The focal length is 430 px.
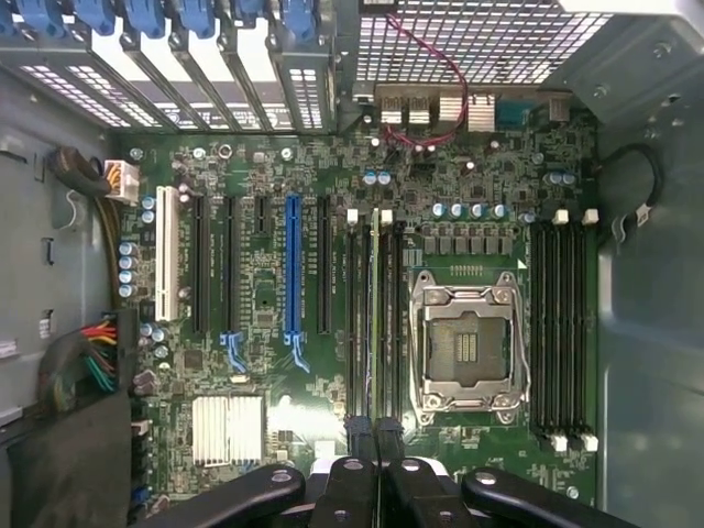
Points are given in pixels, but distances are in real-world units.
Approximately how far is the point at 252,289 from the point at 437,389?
0.140m

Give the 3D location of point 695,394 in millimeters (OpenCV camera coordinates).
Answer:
(173, 63, 215)

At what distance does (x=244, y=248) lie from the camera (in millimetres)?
289

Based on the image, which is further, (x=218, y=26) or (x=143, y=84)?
(x=143, y=84)

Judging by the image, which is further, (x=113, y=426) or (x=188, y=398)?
(x=188, y=398)

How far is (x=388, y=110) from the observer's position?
0.276 metres

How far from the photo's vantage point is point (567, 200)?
29.5cm

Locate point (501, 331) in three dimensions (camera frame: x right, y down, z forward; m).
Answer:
(0.101, 0.042, 0.291)

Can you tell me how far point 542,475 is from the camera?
293mm

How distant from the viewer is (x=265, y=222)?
0.287 meters

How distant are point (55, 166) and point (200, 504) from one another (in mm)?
215

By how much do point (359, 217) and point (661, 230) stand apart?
0.576 ft

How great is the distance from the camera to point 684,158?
222 millimetres

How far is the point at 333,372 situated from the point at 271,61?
0.624 ft

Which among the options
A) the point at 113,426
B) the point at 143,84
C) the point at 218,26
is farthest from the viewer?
the point at 113,426

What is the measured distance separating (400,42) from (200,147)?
0.497 ft

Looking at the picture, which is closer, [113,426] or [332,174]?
[113,426]

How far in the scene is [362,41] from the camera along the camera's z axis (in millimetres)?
208

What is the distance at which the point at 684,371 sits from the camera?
222 mm

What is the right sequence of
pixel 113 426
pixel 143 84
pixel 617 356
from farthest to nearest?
pixel 617 356 > pixel 113 426 > pixel 143 84

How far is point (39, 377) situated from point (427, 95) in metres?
0.268

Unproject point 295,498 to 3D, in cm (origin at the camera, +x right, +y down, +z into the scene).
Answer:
(-1.1, 4.7, 8.7)

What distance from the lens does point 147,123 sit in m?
0.271
